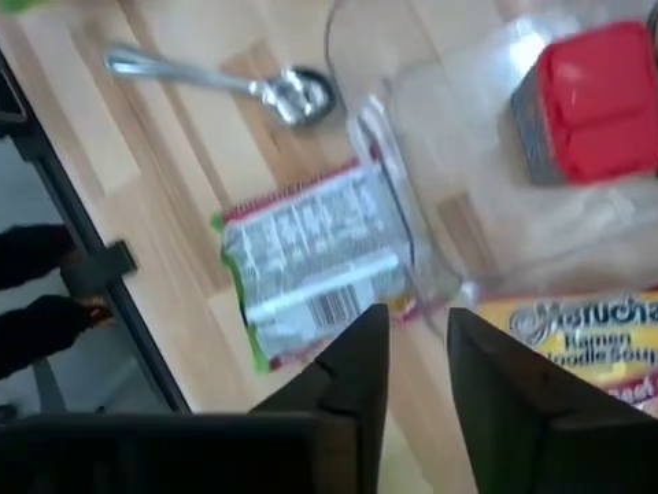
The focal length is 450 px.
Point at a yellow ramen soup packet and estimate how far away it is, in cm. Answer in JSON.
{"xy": [603, 342], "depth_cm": 25.5}
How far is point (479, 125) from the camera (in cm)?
28.3
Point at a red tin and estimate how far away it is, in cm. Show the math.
Pixel: (591, 102)
Endpoints: (573, 36), (601, 180)
Span in the image = sqrt((601 - 573)^2 + (180 - 36)^2) = 147 px
Physical span: about 6.4 cm
Distance = focal length * physical span / span in the image = 450 * 6.4 / 147 = 19.6 cm
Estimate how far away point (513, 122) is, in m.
0.28
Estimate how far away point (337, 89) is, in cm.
29.3
